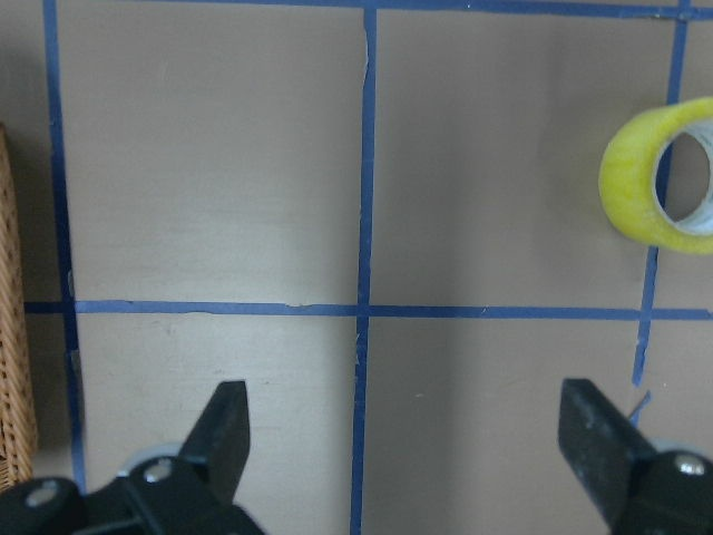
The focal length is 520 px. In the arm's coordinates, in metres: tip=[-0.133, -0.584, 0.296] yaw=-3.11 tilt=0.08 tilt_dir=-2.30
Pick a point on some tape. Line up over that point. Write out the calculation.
Tape: at (635, 151)
Going straight down, the gripper lands at: (369, 264)
Error right in the picture ≈ 0.194 m
Error up in the picture ≈ 0.085 m
Picture right, in the arm's axes = (cos(yaw), sin(yaw)) = (cos(-3.11), sin(-3.11)) = (-1.000, -0.032)
Picture up, in the arm's axes = (-sin(yaw), cos(yaw)) = (0.032, -1.000)
Move = error right × picture right + error up × picture up = 0.194 × (-1.000, -0.032) + 0.085 × (0.032, -1.000) = (-0.191, -0.091) m
Target = tip + move = (-0.133, -0.584) + (-0.191, -0.091) = (-0.324, -0.675) m
Length of the move = √((-0.191)² + (-0.091)²) = 0.212 m
Lined up before the move (within 0.02 m)? 0.212 ≥ 0.02, so no
